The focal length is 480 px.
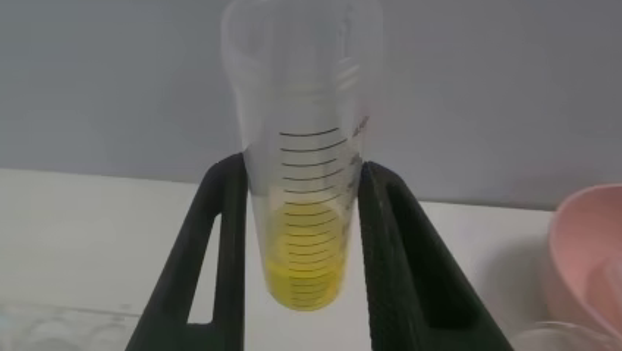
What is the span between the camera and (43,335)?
30.3 cm

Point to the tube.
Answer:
(301, 90)

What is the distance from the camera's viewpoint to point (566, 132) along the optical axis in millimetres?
387

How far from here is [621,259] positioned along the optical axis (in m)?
0.37

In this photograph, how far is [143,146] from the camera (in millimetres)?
411

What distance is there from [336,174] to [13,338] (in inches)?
11.76

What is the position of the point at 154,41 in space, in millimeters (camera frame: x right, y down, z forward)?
(-115, -97, 342)

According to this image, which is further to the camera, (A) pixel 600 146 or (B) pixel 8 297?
(A) pixel 600 146

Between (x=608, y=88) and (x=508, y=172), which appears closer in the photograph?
(x=608, y=88)

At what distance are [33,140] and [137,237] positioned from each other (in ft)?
0.45

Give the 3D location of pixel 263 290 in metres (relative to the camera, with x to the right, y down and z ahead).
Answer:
(-0.038, 0.090, 0.368)

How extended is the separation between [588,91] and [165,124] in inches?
12.65

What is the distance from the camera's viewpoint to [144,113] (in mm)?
387

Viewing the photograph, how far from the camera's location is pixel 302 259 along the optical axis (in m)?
0.14

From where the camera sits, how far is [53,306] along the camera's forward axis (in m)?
0.34

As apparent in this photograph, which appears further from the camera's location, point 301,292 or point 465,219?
point 465,219

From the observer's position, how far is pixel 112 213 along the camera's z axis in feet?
1.34

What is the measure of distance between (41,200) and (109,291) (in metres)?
0.13
